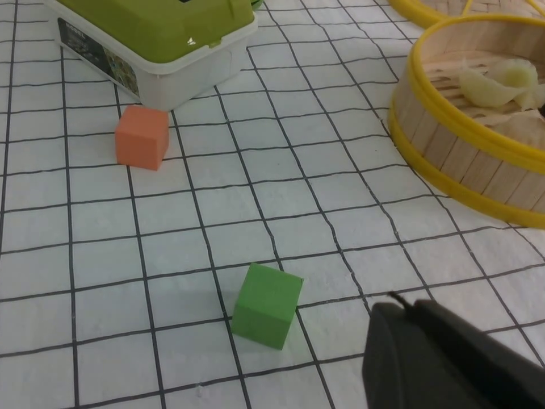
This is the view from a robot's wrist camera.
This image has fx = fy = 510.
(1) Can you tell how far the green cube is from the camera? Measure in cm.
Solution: 30.4
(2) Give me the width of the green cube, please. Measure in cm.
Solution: 3.5
